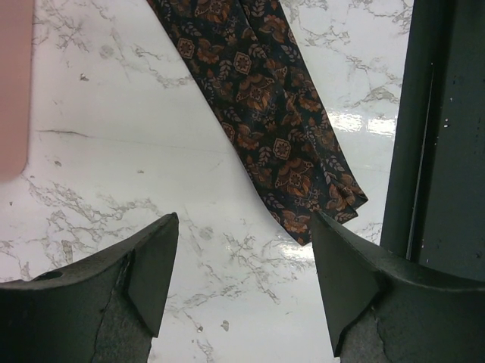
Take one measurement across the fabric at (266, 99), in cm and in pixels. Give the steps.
Real size ≈ 9.2 cm
Opposite edges: (221, 125), (309, 75)
Size in the image = √((309 - 221)² + (125 - 75)²) = 101 px
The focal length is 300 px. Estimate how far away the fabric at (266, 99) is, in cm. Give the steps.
Depth = focal length · real size / size in the image = 300 · 9.2 / 101 = 27.3 cm
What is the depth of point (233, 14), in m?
0.27
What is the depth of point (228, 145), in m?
0.28
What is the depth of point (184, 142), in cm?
28.0
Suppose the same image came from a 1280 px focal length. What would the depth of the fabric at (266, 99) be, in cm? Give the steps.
Depth = focal length · real size / size in the image = 1280 · 9.2 / 101 = 116.6 cm
